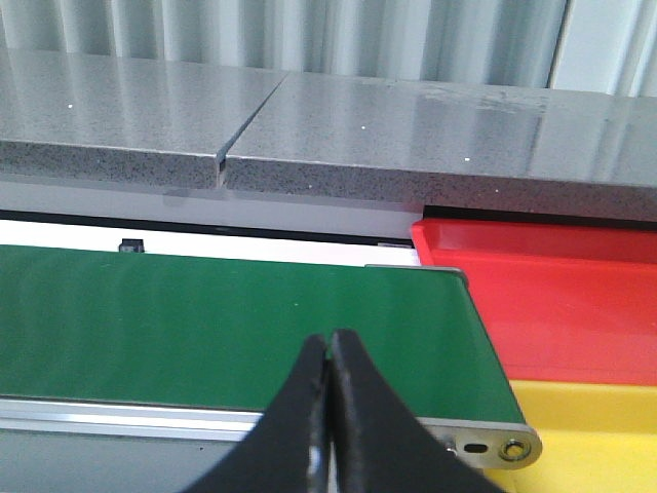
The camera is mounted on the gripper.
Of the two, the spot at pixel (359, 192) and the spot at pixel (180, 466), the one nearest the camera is the spot at pixel (180, 466).
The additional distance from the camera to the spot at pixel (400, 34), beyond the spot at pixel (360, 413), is 96 centimetres.
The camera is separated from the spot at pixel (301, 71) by 105 centimetres.
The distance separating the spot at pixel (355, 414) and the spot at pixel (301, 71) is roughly 104 centimetres.
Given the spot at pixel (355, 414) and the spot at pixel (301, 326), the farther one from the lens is the spot at pixel (301, 326).
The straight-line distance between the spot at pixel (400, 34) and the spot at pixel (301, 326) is 88 centimetres.
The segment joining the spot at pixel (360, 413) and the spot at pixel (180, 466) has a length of 22 centimetres.
